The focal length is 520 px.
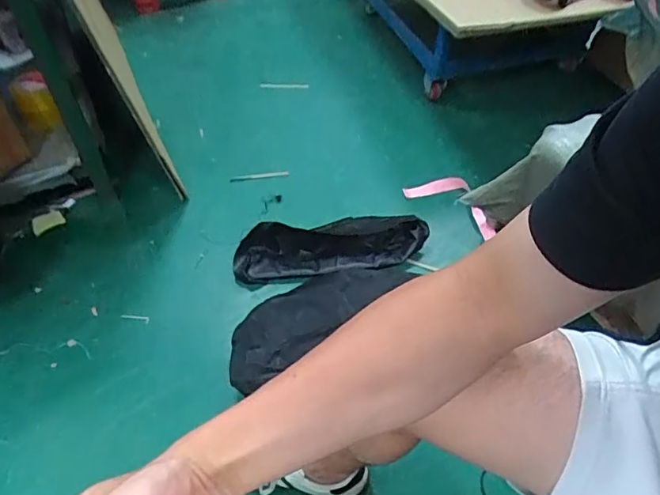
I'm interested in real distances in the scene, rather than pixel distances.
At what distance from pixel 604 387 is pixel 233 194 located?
1.034 m

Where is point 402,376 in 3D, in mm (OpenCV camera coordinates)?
(54, 96, 387)

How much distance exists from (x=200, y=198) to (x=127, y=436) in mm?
589

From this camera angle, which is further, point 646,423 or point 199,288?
point 199,288

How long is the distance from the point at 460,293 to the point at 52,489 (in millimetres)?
833

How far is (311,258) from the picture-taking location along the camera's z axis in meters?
1.159

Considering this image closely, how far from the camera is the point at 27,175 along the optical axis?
3.959ft

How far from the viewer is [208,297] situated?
1.136 m

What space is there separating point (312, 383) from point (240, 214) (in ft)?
3.128

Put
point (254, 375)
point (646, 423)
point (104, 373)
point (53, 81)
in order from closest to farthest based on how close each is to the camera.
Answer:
point (646, 423), point (254, 375), point (104, 373), point (53, 81)

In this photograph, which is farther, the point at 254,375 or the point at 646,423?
the point at 254,375

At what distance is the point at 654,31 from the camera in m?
0.741

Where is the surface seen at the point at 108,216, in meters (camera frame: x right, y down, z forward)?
(-0.568, -0.080, 1.335)

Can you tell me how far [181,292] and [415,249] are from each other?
1.707 ft

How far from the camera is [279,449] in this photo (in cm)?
37.2

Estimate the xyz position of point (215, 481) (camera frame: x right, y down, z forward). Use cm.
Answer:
(-7.7, 15.8, 35.2)

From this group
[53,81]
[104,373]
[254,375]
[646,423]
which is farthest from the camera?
[53,81]

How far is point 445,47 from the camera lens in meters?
1.349

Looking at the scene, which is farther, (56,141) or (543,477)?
(56,141)

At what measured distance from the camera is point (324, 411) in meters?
0.378

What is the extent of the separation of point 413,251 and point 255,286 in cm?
35.6

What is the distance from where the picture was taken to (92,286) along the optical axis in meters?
1.105

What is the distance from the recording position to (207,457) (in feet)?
1.162
